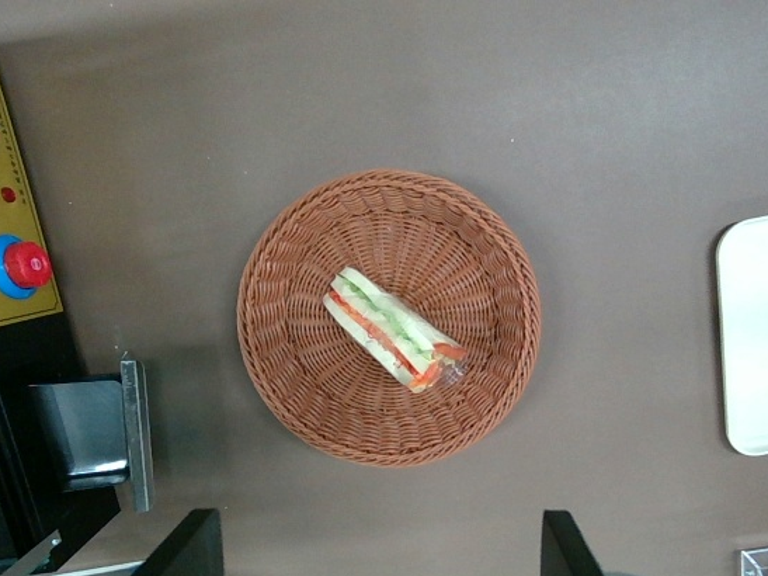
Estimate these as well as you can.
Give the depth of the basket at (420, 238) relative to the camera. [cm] Close to 54.5 centimetres.
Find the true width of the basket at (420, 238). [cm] 29.1 centimetres, roughly.
